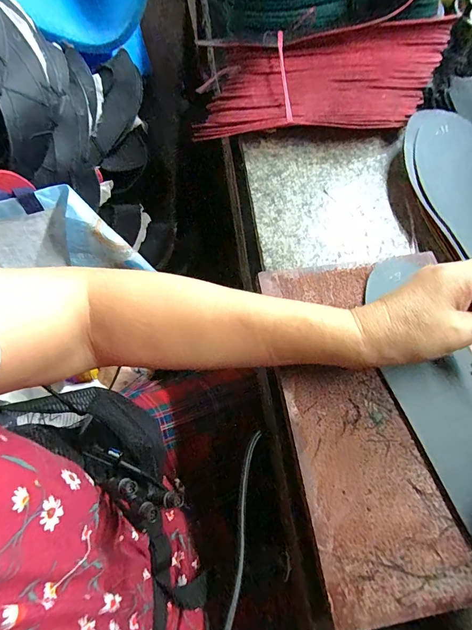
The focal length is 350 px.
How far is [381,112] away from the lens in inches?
16.39

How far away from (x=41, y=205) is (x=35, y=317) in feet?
1.163

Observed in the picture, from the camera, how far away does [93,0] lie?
121.2 cm

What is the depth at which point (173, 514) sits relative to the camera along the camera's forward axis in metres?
0.382

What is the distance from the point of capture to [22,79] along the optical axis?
51.6cm

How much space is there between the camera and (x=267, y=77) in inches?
15.64

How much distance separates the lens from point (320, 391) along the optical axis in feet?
0.973

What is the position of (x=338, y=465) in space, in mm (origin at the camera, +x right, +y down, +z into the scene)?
(81, 119, 275)

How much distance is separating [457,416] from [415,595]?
135 mm

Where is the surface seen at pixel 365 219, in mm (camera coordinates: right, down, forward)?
(146, -107, 391)

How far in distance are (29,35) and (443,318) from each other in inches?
28.76

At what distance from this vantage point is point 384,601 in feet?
0.798

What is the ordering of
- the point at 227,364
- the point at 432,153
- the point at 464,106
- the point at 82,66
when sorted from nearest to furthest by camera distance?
the point at 227,364 < the point at 432,153 < the point at 464,106 < the point at 82,66

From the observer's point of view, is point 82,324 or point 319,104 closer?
point 82,324

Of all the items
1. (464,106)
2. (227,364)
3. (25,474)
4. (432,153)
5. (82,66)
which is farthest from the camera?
(82,66)

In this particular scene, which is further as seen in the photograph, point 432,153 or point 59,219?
point 59,219

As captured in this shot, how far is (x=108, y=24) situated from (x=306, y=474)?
5.671 feet

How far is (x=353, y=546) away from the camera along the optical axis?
0.255 m

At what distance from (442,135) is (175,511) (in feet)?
1.710

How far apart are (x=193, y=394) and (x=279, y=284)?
25.9cm

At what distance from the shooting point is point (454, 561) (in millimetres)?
254

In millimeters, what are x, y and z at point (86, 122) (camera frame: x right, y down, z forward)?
(-285, -366, 653)
